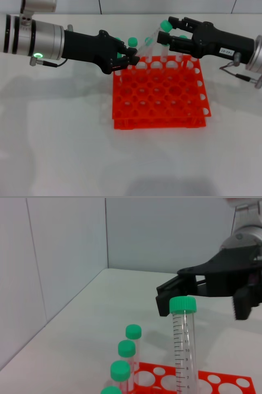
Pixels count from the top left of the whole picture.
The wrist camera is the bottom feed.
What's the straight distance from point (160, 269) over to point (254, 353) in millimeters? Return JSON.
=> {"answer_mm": 425}
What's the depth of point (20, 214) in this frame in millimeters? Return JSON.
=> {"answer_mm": 414}
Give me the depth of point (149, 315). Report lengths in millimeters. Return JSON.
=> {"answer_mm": 569}
